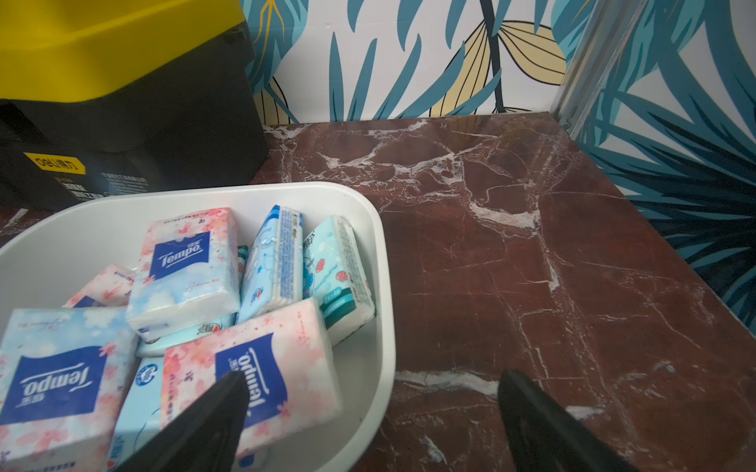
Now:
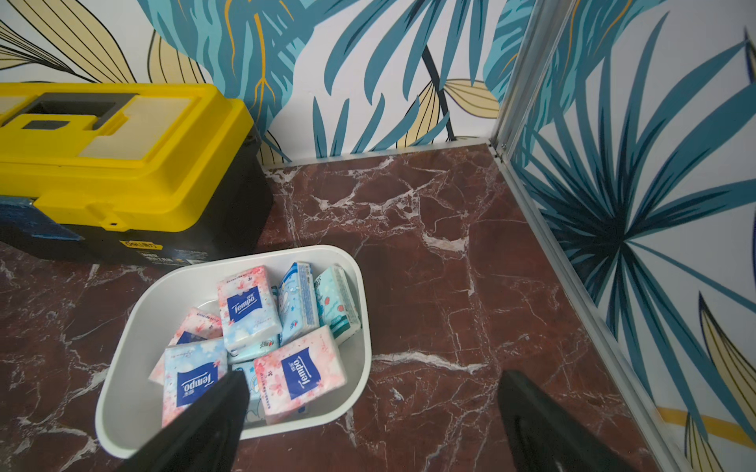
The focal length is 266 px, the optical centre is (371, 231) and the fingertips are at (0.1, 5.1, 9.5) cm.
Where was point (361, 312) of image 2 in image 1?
[378, 293]
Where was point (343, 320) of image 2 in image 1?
[345, 296]
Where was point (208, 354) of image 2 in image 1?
[94, 330]
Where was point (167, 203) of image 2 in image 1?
[54, 39]
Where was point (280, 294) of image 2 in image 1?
[249, 255]
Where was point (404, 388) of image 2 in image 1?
[446, 439]
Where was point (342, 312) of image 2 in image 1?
[343, 283]
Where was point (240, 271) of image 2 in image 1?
[191, 211]
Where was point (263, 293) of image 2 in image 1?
[217, 242]
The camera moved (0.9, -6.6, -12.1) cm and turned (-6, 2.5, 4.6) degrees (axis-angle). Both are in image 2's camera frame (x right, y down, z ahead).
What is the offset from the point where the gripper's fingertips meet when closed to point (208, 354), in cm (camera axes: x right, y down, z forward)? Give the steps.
Same point in image 1: (94, 330)
Lens distortion: small
Without the rotation = (94, 330) rotated by (6, -2.5, -4.6) degrees = (88, 325)
Parallax in x = 88 − 208 = -120 px
Pixels from centre = 88 − 371 = -283 px
Depth = (focal length × move right − pixels from centre × move ahead) / parallax = (266 × 0.9 − (-283) × (-12.1)) / (-120) = (239.4 − 3424.3) / (-120) = -3184.9 / (-120) = 26.5 cm
Right of the camera ≈ -16.3 cm
Down from the camera ≈ 11.4 cm
From the fingertips = (right, down, depth) − fingertips = (-16.3, 11.4, 26.5) − (0.1, 5.1, 9.5) = (-16.4, 6.3, 17.0) cm
If I closed now, would that point be between the fingertips? no
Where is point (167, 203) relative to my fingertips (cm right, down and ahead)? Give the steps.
Same point in image 1: (54, 39)
Lens distortion: small
Without the rotation = (54, 39) rotated by (6, -2.5, -4.6) degrees = (-24, 11)
Parallax in y = 11 − 203 = -192 px
Pixels from centre = 11 − 231 = -220 px
Depth = (focal length × move down − pixels from centre × move ahead) / parallax = (266 × (-6.6) − (-220) × (-12.1)) / (-192) = (-1755.6 − 2662) / (-192) = -4417.6 / (-192) = 23.0 cm
Right of the camera = (x − centre x) × depth / focal length = (167 − 371) × 23.0 / 266 = -17.6 cm
Down from the camera = (y − centre y) × depth / focal length = (203 − 231) × 23.0 / 266 = -2.4 cm
From the fingertips = (right, down, depth) − fingertips = (-17.6, -2.4, 23.0) − (0.1, 5.1, 9.5) = (-17.7, -7.5, 13.5) cm
If I closed now, would that point be between the fingertips? no
